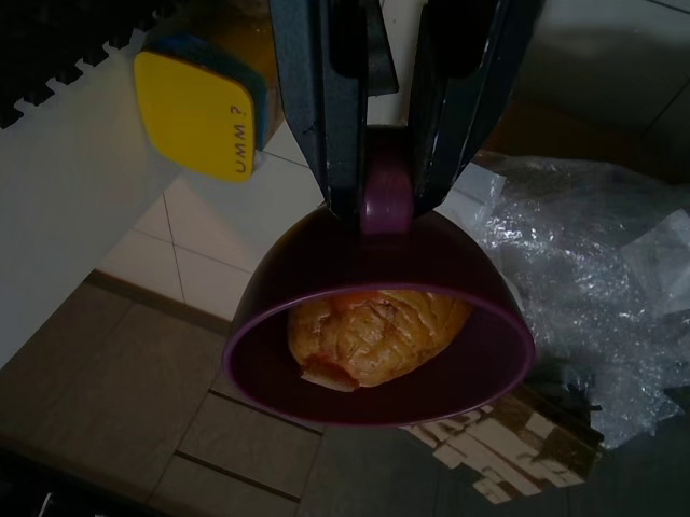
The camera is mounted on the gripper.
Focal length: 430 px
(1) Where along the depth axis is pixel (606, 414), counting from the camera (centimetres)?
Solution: 68.3 centimetres
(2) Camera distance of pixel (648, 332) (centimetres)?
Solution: 65.1 centimetres
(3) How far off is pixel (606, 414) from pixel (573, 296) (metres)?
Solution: 0.204 metres
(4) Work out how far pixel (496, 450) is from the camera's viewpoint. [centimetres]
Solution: 77.1 centimetres
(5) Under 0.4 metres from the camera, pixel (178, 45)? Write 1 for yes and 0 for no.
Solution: 0
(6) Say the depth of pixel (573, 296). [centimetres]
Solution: 66.5 centimetres
